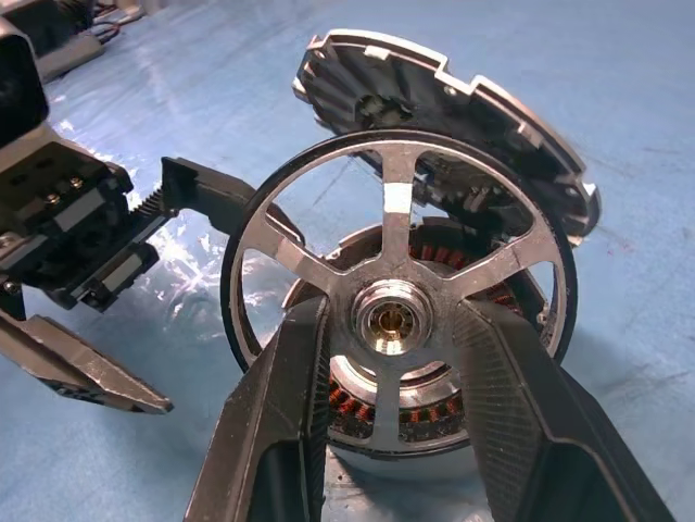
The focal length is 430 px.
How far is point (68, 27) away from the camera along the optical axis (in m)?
0.14

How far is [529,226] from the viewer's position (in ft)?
0.31

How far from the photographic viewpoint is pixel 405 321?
0.321 feet

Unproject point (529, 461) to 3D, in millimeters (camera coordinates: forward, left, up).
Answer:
(63, -27, -29)

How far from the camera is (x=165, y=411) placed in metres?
0.13

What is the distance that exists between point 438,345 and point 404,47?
0.221 ft

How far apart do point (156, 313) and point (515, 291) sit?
7.98 inches

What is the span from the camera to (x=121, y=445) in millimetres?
193

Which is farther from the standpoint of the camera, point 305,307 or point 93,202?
point 93,202

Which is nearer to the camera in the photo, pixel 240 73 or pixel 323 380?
pixel 323 380

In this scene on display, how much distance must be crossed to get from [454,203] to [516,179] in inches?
1.03

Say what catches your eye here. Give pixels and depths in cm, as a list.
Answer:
- spoked rotor (395,196): 9.1 cm

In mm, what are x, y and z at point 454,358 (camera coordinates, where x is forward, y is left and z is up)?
(99, -25, -22)

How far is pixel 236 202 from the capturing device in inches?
6.68

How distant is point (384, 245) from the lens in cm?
9.4

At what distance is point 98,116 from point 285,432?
58.6cm

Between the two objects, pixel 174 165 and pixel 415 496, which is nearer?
pixel 415 496

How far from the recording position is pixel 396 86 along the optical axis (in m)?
0.11
